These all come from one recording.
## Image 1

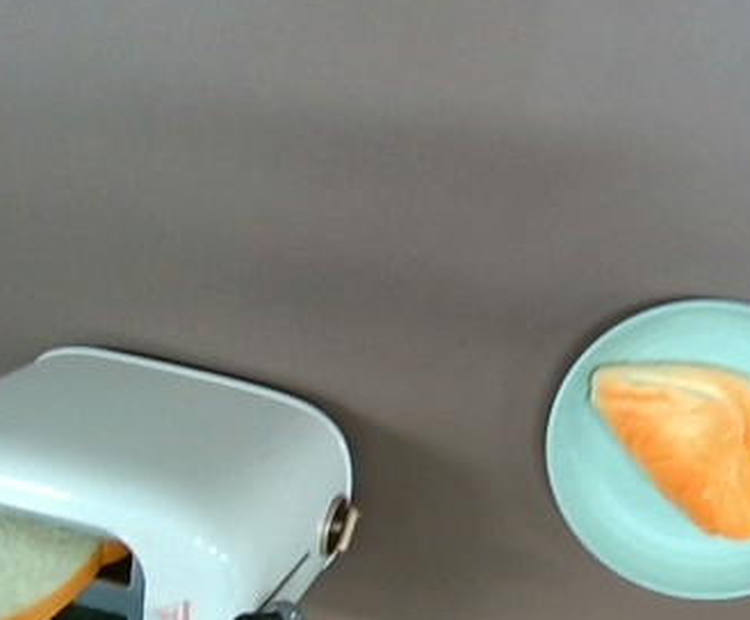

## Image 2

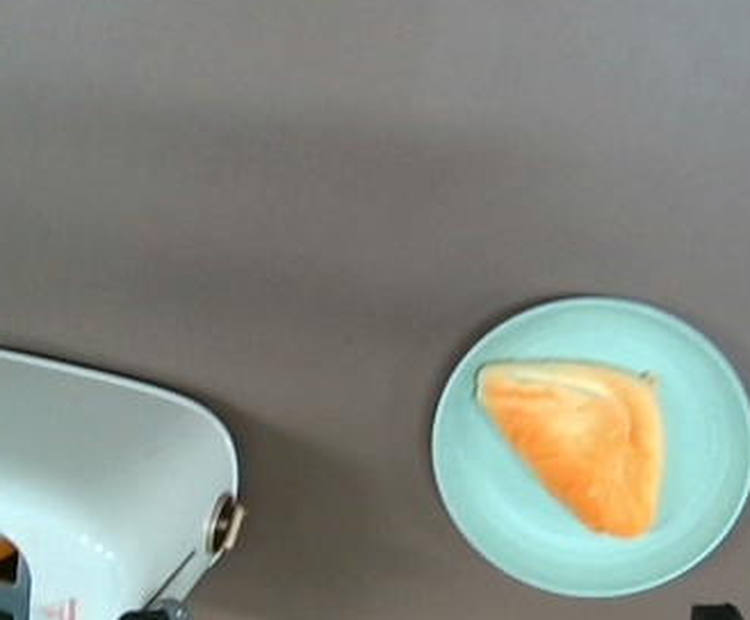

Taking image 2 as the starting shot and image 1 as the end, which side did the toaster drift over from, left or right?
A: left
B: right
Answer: A
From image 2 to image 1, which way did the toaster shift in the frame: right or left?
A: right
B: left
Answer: A
